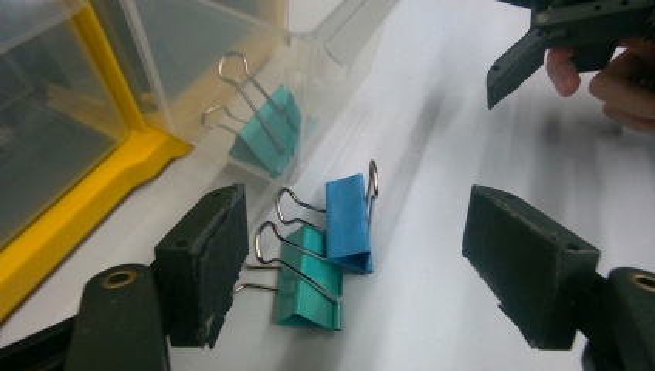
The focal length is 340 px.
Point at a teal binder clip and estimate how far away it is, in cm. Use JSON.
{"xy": [309, 279], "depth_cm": 14.4}
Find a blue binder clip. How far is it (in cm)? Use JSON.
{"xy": [348, 211], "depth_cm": 15.9}
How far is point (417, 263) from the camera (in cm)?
17.6
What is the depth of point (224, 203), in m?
0.086
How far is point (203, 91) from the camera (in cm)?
13.6
